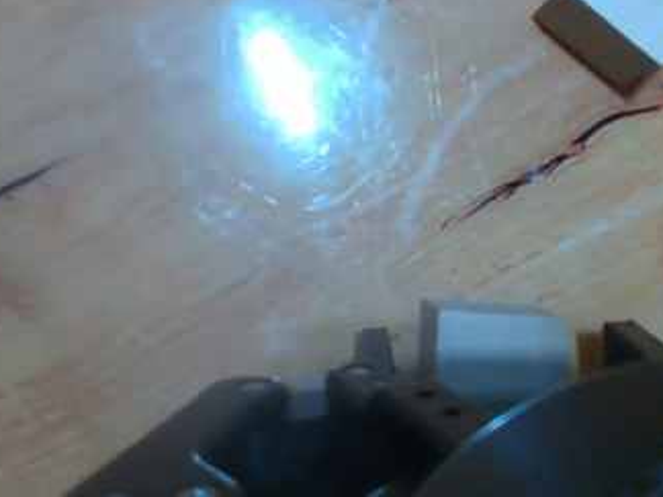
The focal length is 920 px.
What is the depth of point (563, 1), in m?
0.22
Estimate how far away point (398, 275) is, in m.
0.24
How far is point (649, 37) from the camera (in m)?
0.21
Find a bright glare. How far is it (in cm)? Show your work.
Position in the image: (285, 80)
Endpoints: (267, 29), (308, 136)
Span in the image = √((308 − 267)² + (136 − 29)²) = 115 px
True span ≈ 3.0 cm
Distance = focal length × true span / span in the image = 920 × 3.0 / 115 = 24.0 cm
